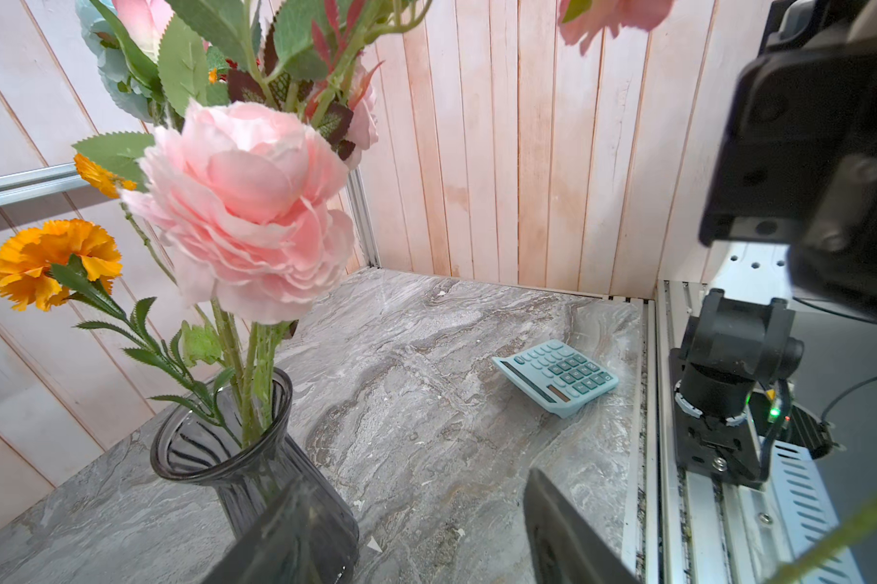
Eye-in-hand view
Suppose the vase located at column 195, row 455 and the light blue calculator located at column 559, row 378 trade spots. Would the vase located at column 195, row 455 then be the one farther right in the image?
Yes
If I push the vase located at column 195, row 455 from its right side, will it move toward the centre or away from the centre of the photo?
Away from the centre
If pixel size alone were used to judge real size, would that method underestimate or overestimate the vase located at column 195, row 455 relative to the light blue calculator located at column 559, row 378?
Overestimate
